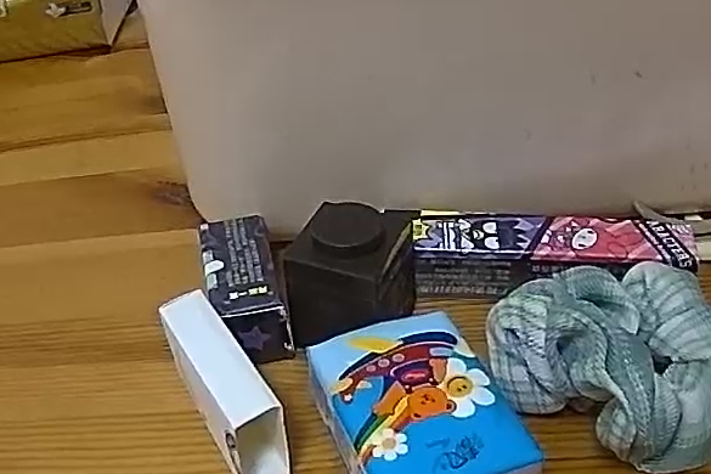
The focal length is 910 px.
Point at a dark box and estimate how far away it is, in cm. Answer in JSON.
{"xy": [238, 266], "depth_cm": 30.4}
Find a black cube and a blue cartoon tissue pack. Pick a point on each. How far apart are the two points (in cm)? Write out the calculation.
Black cube: pixel (346, 266), depth: about 27.4 cm
Blue cartoon tissue pack: pixel (421, 425), depth: about 25.0 cm
Offset in the image plane: about 5.0 cm
Depth offset = 27.4 - 25.0 = 2.4 cm
Straight-line distance = sqrt(offset in the image plane^2 + depth offset^2) = sqrt(5.0^2 + 2.4^2) = 5.5 cm
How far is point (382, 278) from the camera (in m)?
0.276
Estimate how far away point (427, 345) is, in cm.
27.1
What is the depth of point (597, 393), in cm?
24.1
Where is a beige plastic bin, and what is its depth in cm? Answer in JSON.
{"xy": [400, 13], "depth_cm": 26.2}
